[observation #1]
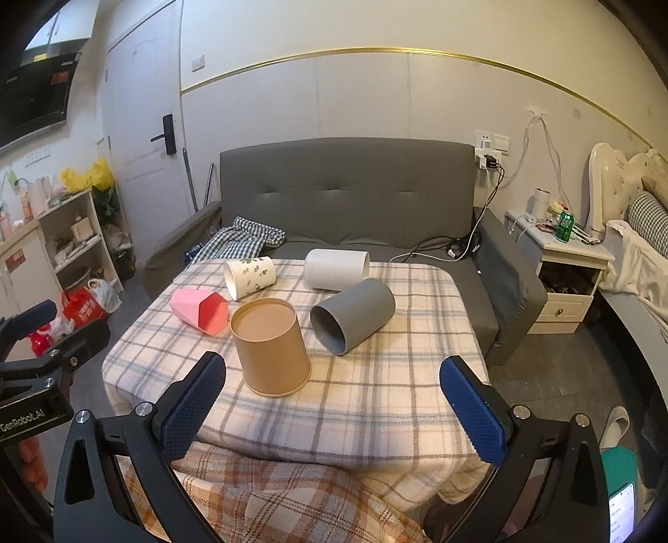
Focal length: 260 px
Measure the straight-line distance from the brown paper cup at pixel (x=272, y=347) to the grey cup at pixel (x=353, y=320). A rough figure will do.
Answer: 11 centimeters.
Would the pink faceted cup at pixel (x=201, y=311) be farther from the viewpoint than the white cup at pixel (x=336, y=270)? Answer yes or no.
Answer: No.
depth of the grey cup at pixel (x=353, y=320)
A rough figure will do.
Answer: 30 centimeters.
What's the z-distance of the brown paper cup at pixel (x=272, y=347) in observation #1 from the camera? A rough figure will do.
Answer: 24 centimeters.
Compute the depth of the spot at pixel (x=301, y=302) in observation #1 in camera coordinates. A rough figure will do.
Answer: 43 centimeters.
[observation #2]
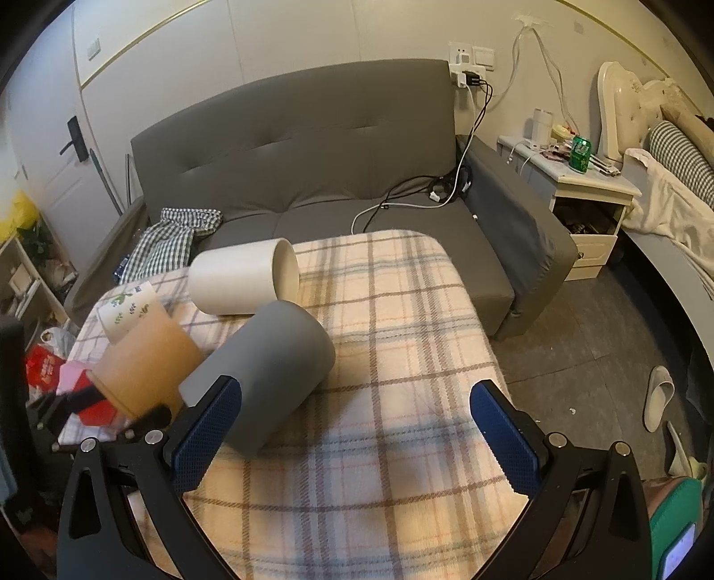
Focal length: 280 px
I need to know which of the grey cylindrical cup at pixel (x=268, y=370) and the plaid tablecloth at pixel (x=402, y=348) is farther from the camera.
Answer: The plaid tablecloth.
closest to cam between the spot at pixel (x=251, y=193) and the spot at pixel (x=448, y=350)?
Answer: The spot at pixel (x=448, y=350).
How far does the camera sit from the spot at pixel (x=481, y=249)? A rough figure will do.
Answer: 62 centimeters.
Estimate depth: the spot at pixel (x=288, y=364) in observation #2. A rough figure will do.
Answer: 16 centimeters.
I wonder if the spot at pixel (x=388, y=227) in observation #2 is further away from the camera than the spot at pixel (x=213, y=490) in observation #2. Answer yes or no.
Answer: Yes.
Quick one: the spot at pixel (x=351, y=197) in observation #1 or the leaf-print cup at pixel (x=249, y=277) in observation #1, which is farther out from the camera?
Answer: The spot at pixel (x=351, y=197) in observation #1.
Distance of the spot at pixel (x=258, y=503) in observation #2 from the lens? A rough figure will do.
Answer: 15 centimeters.
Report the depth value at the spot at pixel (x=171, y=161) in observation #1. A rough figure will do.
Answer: 120 centimeters.
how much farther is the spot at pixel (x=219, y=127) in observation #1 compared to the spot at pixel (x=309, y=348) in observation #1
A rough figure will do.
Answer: 72 centimeters.
